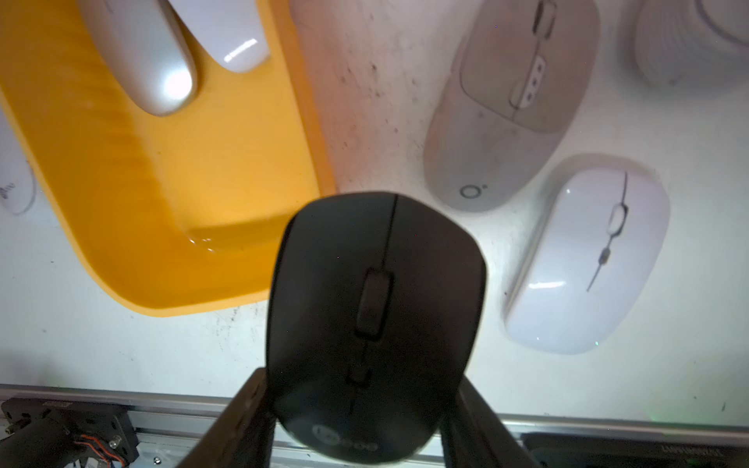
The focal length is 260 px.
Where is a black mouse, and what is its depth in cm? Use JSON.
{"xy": [341, 316], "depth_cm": 7.5}
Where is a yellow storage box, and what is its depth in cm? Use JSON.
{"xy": [175, 195], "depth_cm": 20.8}
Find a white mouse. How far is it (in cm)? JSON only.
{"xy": [586, 270], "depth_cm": 15.3}
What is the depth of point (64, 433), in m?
0.31
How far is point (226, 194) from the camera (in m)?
0.20
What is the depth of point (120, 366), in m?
0.29
